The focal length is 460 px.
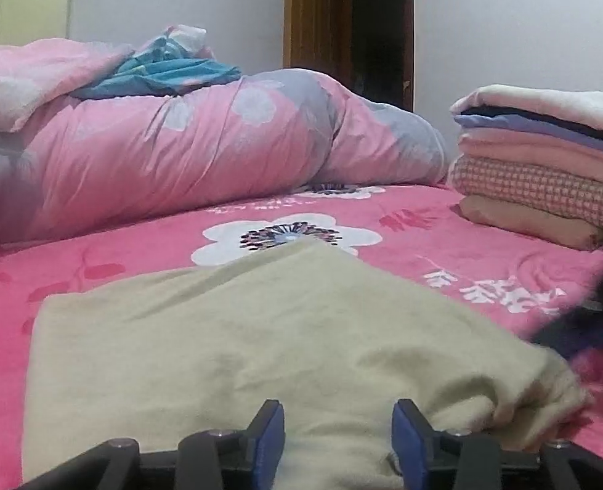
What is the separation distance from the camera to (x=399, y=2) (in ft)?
7.361

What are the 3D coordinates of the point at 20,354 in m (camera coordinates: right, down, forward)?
(-0.204, 0.070, 0.278)

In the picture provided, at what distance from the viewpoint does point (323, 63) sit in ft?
8.364

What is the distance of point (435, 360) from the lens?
0.540 feet

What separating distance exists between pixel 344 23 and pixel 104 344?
2.915 meters

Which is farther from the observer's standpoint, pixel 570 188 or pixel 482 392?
pixel 570 188

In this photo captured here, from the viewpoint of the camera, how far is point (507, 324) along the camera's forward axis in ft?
0.958

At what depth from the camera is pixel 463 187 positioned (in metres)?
0.743

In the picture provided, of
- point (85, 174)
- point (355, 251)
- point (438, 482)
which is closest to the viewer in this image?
point (438, 482)

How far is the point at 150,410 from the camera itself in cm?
15.0

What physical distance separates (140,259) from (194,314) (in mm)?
301

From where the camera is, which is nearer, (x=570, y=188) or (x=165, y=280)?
(x=165, y=280)

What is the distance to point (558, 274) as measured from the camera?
0.412m

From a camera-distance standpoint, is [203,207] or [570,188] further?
[203,207]

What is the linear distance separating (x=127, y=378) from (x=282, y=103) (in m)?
0.778

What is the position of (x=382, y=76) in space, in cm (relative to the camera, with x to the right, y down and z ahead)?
(44.3, -97.9, 248.9)

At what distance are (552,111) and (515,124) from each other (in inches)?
2.90

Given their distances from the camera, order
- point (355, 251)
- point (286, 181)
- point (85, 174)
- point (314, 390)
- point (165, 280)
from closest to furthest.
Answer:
point (314, 390) → point (165, 280) → point (355, 251) → point (85, 174) → point (286, 181)

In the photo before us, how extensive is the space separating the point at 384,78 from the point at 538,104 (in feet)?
6.791

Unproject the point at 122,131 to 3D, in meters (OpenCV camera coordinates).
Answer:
(-0.273, -0.179, 0.654)

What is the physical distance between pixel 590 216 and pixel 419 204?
0.344 metres

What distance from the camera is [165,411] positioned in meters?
0.150

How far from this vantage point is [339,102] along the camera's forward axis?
101.3 cm
